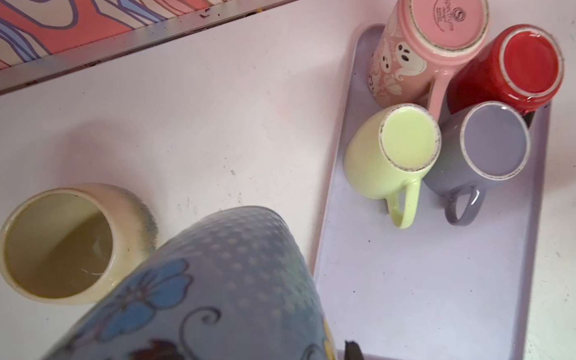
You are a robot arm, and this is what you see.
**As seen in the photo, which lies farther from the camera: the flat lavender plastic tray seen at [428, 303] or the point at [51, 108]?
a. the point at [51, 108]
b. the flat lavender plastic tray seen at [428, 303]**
a

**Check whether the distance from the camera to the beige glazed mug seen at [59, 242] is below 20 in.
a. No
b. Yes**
b

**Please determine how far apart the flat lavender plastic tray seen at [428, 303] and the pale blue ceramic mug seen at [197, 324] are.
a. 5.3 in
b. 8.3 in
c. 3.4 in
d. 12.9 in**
d

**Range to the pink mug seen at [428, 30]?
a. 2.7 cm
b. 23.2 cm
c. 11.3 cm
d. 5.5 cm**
b

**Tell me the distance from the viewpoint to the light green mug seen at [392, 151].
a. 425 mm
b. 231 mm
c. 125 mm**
b

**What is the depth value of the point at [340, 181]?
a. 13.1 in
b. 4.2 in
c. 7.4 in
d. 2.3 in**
a

